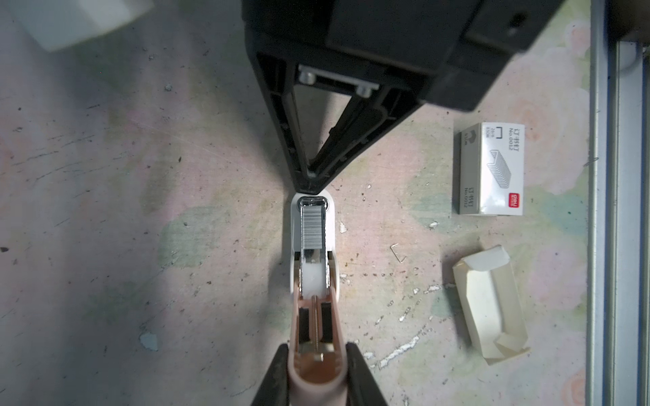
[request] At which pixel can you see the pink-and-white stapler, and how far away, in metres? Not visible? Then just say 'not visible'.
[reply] x=314, y=267, 0.130m
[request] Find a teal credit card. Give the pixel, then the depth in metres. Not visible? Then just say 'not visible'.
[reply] not visible
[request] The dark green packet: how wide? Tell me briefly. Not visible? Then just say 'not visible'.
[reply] not visible
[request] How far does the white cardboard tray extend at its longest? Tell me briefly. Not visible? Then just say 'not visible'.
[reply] Best guess, 0.066m.
